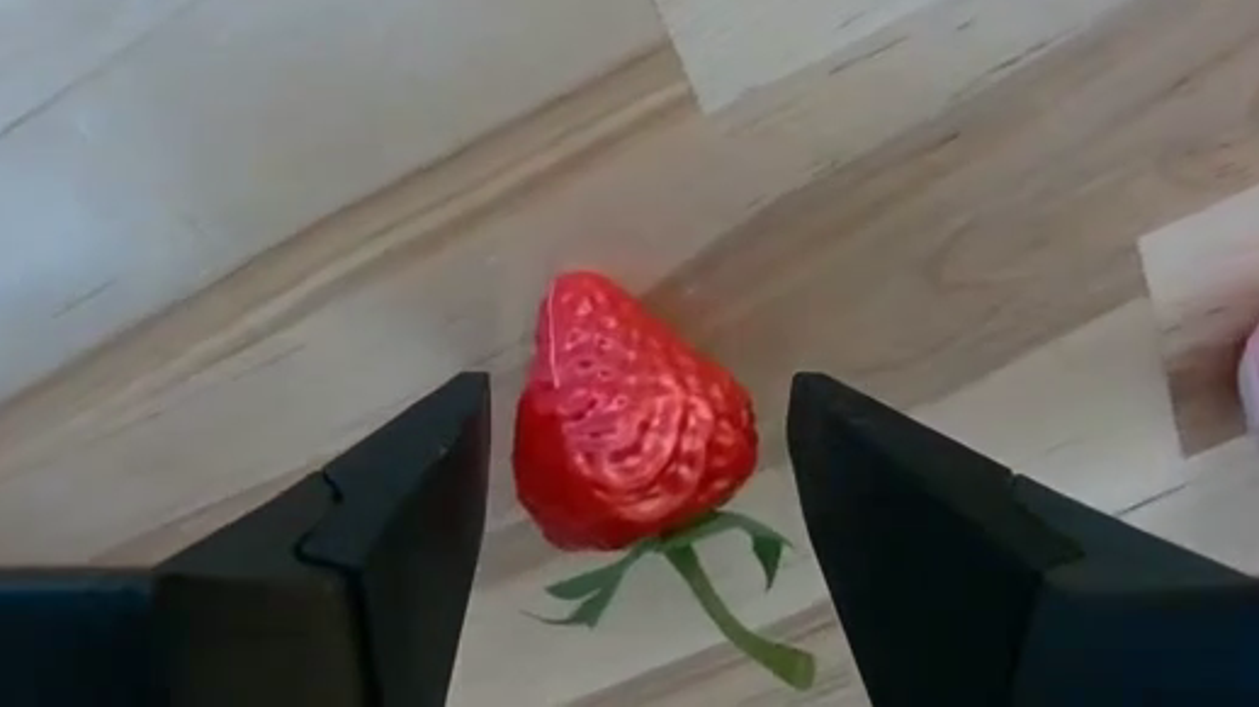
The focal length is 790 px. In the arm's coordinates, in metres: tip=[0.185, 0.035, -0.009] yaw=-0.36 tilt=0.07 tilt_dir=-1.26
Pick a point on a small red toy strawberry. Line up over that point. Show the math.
Small red toy strawberry: pixel (633, 416)
Going straight down, the gripper lands at: (657, 414)
Offset right in the image ≈ -0.005 m
Offset up in the image ≈ 0.009 m
Image right, in the arm's axes = (cos(yaw), sin(yaw)) = (cos(-0.36), sin(-0.36)) = (0.936, -0.352)
Image up, in the arm's axes = (-sin(yaw), cos(yaw)) = (0.352, 0.936)
Move = offset right · image right + offset up · image up = -0.005 · (0.936, -0.352) + 0.009 · (0.352, 0.936) = (-0.002, 0.010) m
Target = tip + move = (0.185, 0.035) + (-0.002, 0.010) = (0.183, 0.045) m
Distance to move = √((-0.002)² + 0.010²) = 0.010 m
Lined up before moving (within 0.02 m)? 0.010 < 0.02, so yes
